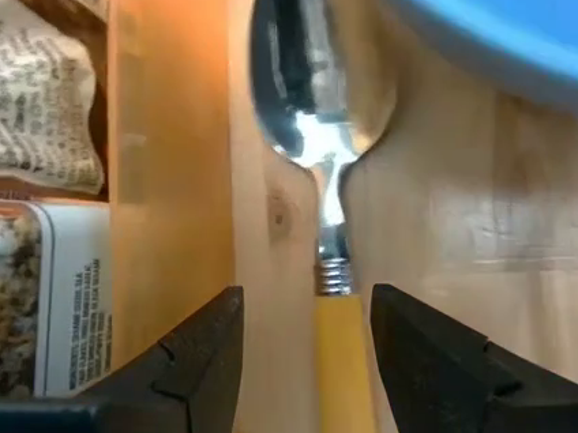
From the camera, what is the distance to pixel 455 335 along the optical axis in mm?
78

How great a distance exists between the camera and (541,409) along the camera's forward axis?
51 millimetres

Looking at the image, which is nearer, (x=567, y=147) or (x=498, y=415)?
(x=498, y=415)

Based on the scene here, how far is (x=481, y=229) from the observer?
0.399ft

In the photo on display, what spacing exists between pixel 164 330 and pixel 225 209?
47mm

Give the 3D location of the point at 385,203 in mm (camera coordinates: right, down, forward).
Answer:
(27, -4, 128)

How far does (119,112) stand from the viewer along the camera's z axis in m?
0.085

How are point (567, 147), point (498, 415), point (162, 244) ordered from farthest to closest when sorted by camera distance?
point (567, 147) → point (162, 244) → point (498, 415)

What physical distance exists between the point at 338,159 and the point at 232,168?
0.034m

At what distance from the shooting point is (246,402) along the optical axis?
0.443 ft

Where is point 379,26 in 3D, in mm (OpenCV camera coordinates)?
(25, -53, 124)

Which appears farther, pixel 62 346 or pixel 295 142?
pixel 295 142

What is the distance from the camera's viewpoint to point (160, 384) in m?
0.059

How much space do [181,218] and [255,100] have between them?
0.045 metres

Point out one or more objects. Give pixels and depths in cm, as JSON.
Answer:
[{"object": "metal spoon", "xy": [326, 127], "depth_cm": 12.4}]

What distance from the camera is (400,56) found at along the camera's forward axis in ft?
0.413

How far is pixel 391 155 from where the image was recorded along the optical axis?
128mm

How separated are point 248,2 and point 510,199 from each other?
9.6cm
